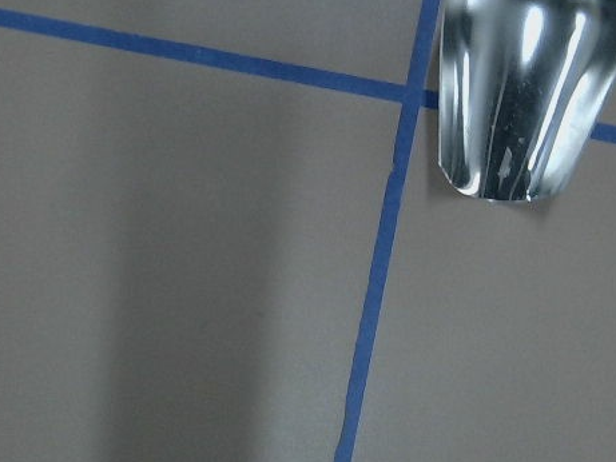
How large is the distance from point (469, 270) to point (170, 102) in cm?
19.5

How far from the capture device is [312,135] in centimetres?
35.0

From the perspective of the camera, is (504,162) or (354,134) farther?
(354,134)

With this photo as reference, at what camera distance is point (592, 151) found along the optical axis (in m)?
0.34

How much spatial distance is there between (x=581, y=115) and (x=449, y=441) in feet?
0.65

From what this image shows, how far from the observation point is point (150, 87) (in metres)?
0.35

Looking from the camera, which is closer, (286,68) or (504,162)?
(504,162)

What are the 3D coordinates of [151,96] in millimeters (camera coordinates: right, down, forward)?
(-88, -76, 353)

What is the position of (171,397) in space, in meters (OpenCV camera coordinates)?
(-0.078, 0.096, 0.365)

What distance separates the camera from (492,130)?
1.037 ft

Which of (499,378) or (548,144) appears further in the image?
(499,378)

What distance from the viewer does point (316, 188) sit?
1.153 ft

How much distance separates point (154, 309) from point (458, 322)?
0.17 metres

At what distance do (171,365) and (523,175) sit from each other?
0.22m

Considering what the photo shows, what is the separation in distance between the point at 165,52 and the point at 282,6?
0.234ft

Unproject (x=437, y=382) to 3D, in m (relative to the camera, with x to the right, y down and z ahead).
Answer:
(0.075, 0.087, 0.355)

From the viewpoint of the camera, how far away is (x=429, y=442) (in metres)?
0.36

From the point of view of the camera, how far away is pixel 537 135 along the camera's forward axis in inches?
12.25

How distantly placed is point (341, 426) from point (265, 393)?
0.05 metres

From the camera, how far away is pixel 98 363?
366 millimetres

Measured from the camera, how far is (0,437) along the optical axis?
0.37 metres
